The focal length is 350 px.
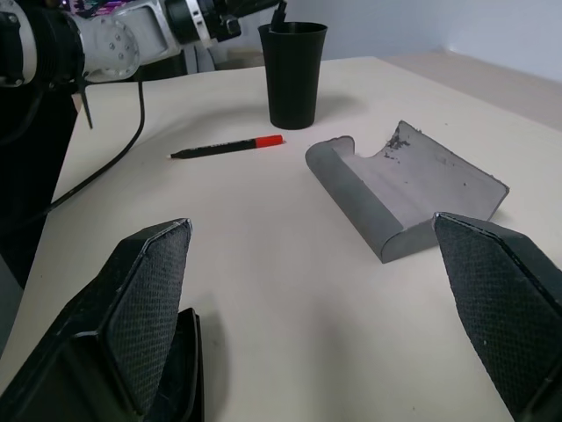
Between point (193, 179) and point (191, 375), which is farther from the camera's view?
point (193, 179)

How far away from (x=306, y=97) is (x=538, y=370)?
40.4cm

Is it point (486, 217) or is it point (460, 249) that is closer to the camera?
point (460, 249)

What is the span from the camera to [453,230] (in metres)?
0.092

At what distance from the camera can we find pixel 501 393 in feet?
0.229

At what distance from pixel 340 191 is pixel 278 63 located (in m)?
0.188

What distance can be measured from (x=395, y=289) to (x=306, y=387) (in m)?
0.090

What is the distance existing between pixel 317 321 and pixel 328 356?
0.080 ft

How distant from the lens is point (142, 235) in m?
0.083

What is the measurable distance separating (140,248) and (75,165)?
1.245 ft

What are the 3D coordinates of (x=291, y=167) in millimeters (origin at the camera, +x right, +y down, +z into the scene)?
(16, -46, 370)

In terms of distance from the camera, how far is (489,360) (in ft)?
0.245

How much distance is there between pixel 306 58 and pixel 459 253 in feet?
1.180

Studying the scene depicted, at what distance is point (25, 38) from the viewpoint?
0.885ft

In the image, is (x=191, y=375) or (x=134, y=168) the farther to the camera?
(x=134, y=168)

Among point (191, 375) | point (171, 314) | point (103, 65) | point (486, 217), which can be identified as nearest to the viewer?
point (171, 314)

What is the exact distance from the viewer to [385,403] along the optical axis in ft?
0.563

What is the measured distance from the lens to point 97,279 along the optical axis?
6.5cm

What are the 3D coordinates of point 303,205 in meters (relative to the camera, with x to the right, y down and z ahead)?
(0.024, -0.005, 0.315)

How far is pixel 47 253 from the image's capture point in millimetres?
279

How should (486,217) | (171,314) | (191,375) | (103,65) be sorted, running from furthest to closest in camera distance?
1. (103,65)
2. (486,217)
3. (191,375)
4. (171,314)

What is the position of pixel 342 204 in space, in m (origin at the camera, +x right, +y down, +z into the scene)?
(0.056, -0.005, 0.299)

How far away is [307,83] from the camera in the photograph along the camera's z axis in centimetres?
41.9
